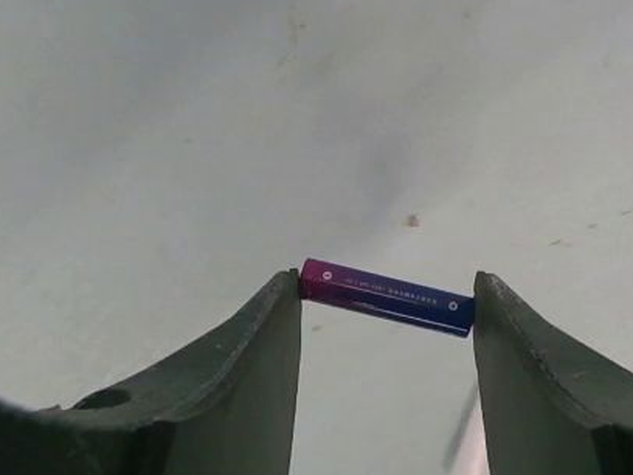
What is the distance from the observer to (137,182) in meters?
0.179

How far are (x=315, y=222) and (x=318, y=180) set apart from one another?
1.3 cm

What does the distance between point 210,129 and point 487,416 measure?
0.110 metres

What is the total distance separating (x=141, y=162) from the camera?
0.178m

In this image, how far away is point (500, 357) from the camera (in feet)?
0.347

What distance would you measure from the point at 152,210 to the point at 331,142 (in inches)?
2.20

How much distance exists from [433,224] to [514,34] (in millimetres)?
67

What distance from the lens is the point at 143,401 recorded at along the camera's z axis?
0.254 ft

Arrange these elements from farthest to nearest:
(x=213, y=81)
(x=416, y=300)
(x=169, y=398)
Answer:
(x=213, y=81) → (x=416, y=300) → (x=169, y=398)

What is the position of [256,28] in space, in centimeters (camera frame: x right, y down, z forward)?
(-1.7, -5.9, 17.3)

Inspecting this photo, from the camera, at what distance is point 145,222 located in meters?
0.183

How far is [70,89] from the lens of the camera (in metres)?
0.169

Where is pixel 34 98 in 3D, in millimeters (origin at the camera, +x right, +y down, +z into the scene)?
(-74, -37, 168)

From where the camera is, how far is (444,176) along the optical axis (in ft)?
0.644

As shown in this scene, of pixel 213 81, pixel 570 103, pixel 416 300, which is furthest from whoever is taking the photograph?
pixel 570 103

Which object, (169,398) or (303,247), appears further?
(303,247)

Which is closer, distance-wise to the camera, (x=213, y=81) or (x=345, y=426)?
(x=213, y=81)

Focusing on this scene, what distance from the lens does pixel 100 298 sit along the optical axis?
187 millimetres

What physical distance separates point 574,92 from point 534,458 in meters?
0.152

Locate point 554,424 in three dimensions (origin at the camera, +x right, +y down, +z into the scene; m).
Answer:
(0.029, 0.023, 0.071)

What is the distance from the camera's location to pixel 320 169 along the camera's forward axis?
0.617ft

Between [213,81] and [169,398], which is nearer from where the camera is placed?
[169,398]

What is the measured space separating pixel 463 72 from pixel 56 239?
0.130 m
